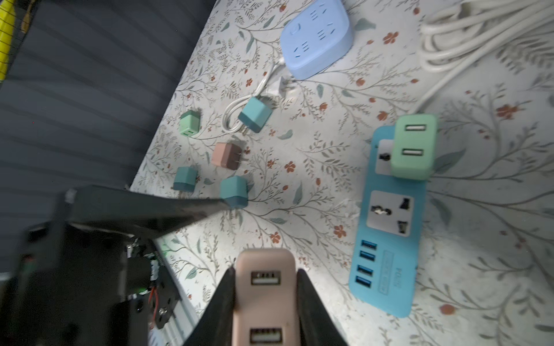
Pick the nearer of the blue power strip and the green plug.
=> The green plug
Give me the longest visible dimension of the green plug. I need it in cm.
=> 4.6 cm
